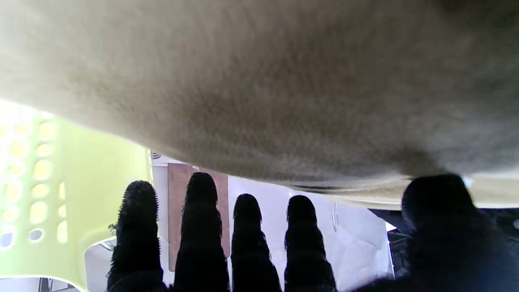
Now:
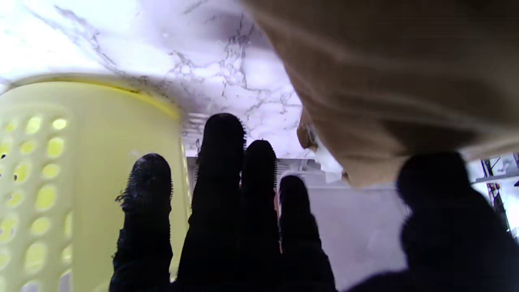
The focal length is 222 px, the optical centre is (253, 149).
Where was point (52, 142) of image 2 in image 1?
[43, 128]
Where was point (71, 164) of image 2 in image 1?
[60, 145]
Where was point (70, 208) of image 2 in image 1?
[62, 178]
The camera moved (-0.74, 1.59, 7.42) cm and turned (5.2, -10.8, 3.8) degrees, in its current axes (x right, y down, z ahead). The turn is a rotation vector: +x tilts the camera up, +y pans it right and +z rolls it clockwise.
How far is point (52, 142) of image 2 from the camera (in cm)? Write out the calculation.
Match in image 1: (43, 128)
Lens distortion: small
With the camera's turn undone = (43, 128) rotated by (-5.2, 10.8, -3.8) degrees = (111, 160)
Shift in x = 111 - 52 = 59 px
Pixels from centre = 111 - 253 = -142 px
Depth = (focal length × move right - pixels from centre × move ahead) / shift = (222 × (-0.74) - (-142) × 7.42) / 59 = (-164.28 - (-1053.64)) / 59 = 889.36 / 59 = 15.1 cm
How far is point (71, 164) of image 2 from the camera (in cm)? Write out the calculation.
Match in image 1: (60, 145)
Lens distortion: small
With the camera's turn undone = (60, 145) rotated by (-5.2, 10.8, -3.8) degrees = (124, 174)
Shift in x = 124 - 71 = 53 px
Pixels from centre = 124 - 253 = -129 px
Depth = (focal length × move right - pixels from centre × move ahead) / shift = (222 × (-0.74) - (-129) × 7.42) / 53 = (-164.28 - (-957.18)) / 53 = 792.9 / 53 = 15.0 cm
